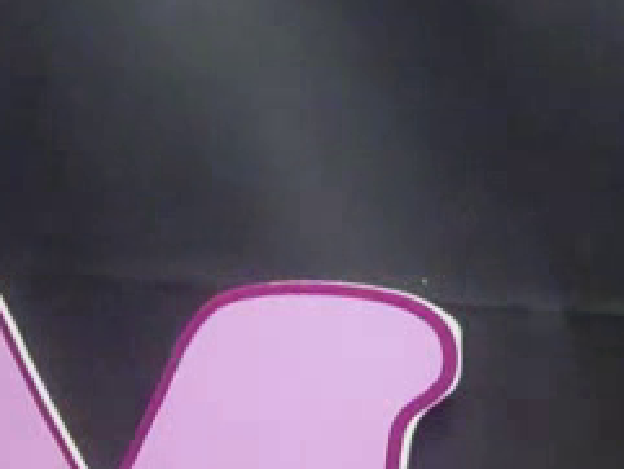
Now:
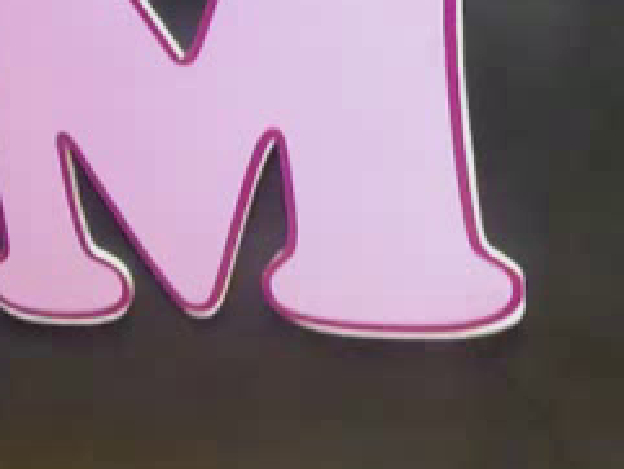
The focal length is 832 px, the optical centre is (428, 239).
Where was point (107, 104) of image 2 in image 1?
out of view
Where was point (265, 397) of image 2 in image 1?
out of view
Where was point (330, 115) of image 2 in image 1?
out of view
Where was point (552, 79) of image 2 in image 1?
out of view
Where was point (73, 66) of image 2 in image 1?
out of view
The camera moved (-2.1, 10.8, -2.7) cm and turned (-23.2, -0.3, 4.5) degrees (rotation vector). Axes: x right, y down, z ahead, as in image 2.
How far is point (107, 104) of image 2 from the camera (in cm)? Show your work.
In image 1: out of view, so can't triangulate
Depth by eye ≈ 43.8 cm
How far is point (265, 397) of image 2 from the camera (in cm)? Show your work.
In image 1: out of view, so can't triangulate
Depth by eye ≈ 51.5 cm
